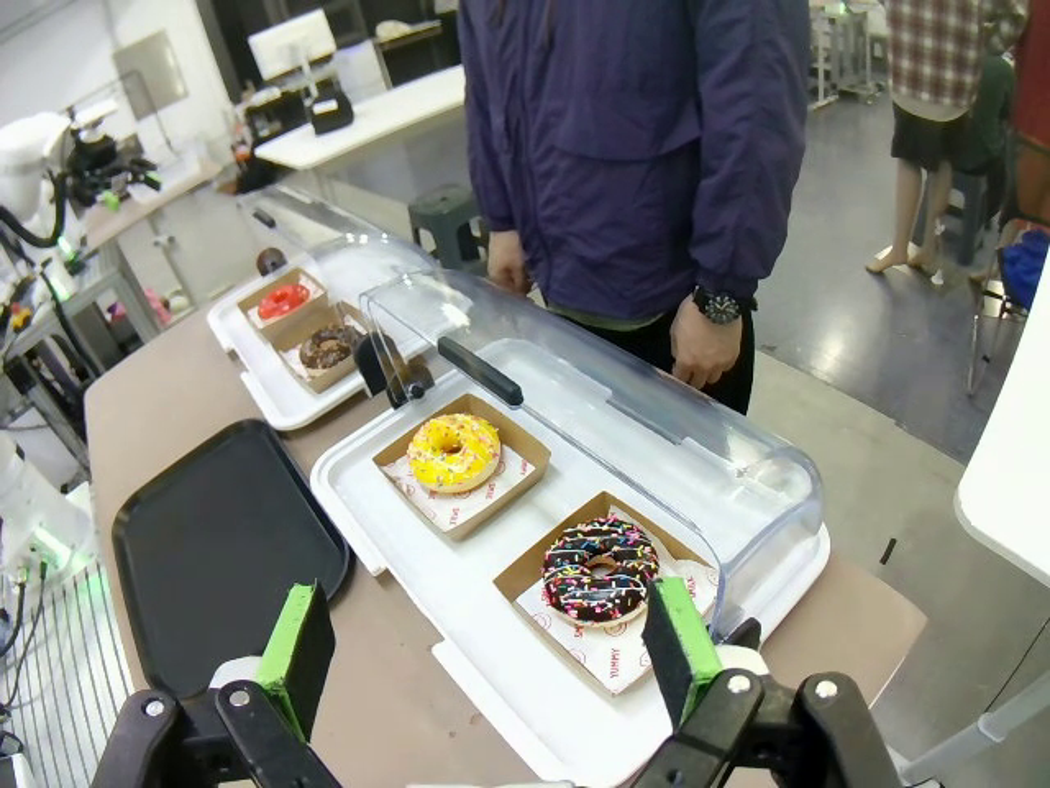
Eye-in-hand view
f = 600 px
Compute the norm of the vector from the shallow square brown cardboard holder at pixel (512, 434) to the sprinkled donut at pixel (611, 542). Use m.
0.183
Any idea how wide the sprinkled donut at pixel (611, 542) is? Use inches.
3.6
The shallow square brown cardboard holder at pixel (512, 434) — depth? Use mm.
609
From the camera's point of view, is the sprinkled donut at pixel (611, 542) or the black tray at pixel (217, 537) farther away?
black tray
